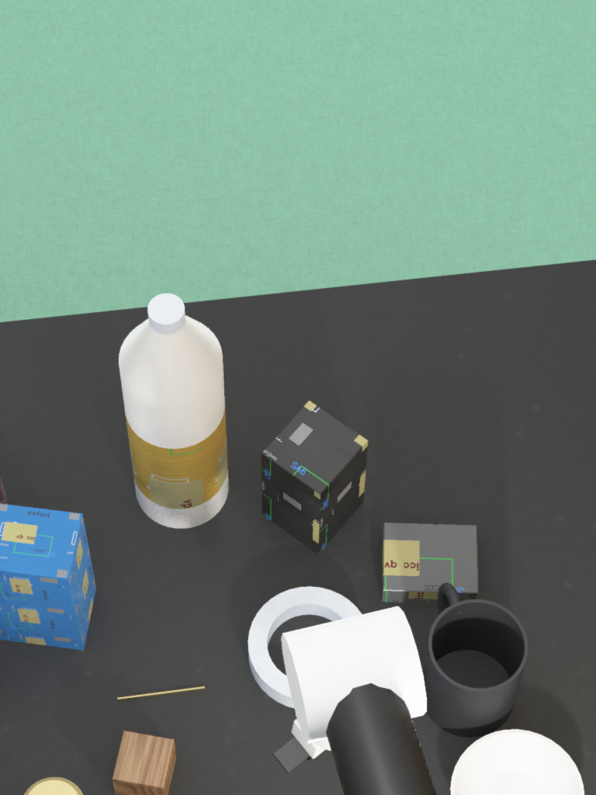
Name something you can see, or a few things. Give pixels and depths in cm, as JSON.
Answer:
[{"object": "bottle", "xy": [175, 415], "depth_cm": 170.8}, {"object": "box", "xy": [428, 561], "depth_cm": 184.7}]

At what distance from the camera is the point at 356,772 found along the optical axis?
55.05 inches

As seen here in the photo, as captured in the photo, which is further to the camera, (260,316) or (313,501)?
(260,316)

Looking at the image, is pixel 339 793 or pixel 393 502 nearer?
pixel 339 793

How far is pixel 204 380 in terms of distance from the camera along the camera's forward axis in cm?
169.2

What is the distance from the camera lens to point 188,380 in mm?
1682

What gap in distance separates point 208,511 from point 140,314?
0.790 ft

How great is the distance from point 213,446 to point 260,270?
3.542ft

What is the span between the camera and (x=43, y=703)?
1803mm

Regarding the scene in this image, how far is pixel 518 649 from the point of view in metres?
1.753

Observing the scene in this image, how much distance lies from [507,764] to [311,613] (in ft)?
0.737

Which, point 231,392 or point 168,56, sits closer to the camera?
point 231,392

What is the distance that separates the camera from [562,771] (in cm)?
175.2

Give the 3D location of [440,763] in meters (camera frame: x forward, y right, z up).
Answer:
(1.777, 0.125, -0.321)

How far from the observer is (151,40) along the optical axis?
3.049 m

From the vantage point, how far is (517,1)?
309.4 centimetres

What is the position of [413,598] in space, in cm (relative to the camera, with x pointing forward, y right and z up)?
(184.6, 10.5, -18.4)

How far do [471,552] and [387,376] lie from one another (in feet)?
0.707
